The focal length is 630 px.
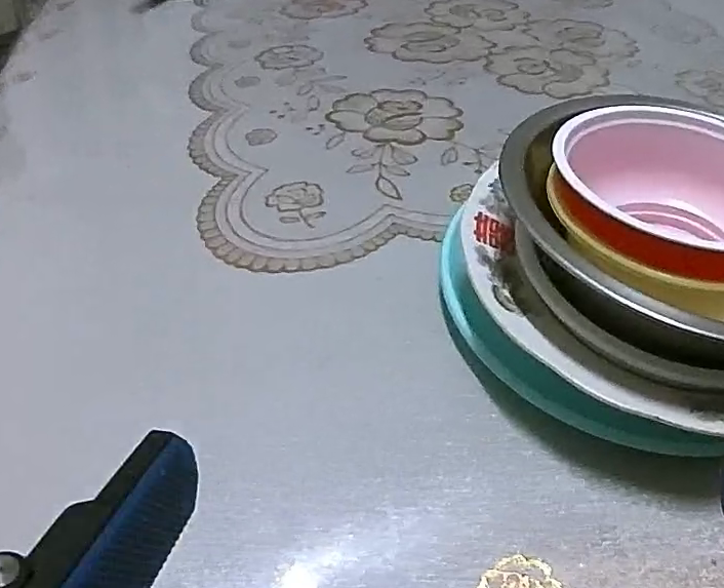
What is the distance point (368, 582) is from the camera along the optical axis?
0.19 meters

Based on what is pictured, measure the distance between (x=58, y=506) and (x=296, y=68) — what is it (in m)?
0.38

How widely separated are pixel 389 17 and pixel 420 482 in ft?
1.60

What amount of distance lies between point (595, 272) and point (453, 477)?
0.09 meters

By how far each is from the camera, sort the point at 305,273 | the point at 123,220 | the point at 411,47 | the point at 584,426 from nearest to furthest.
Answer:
the point at 584,426, the point at 305,273, the point at 123,220, the point at 411,47

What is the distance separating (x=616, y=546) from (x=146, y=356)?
0.20 metres

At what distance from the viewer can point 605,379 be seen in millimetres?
197

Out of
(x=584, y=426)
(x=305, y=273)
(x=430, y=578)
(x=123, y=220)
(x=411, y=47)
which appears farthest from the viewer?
(x=411, y=47)

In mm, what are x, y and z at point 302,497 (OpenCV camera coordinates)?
(-22, 71, 211)

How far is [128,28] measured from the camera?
579 millimetres

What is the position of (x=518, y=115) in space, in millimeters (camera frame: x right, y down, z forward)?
(107, -124, 413)

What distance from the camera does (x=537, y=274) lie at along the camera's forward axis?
231 mm

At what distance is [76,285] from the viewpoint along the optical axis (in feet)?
0.96

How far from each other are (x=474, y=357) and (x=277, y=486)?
3.80 inches

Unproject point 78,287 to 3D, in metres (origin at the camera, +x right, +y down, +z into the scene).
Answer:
(-0.142, -0.001, 0.291)

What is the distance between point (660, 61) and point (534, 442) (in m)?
0.44

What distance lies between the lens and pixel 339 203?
33.7 centimetres

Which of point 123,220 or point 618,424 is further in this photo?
point 123,220

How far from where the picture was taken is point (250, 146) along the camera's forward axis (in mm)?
386

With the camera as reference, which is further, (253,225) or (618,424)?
(253,225)

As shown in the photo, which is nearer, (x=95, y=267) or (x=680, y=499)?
(x=680, y=499)

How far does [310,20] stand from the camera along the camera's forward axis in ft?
1.84

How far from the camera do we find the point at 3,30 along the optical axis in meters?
1.74
